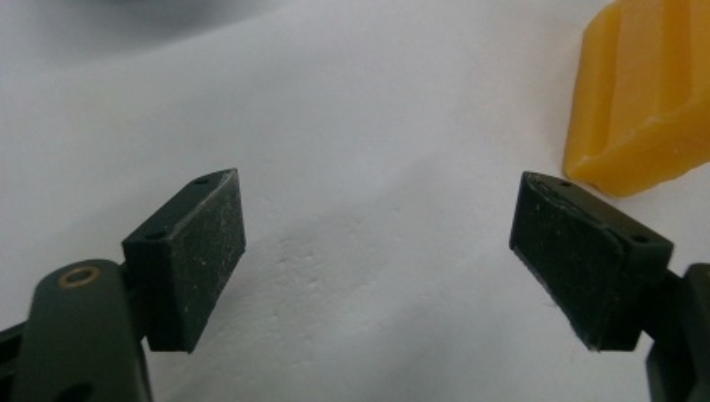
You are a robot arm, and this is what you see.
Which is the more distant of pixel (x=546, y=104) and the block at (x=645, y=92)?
pixel (x=546, y=104)
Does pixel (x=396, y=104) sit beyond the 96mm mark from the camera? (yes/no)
Yes.
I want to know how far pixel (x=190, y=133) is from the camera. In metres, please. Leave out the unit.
0.137
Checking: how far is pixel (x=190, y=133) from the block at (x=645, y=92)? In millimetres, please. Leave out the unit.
168
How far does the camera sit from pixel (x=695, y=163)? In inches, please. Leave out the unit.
5.0
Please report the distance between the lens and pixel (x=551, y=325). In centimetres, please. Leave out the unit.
13.3
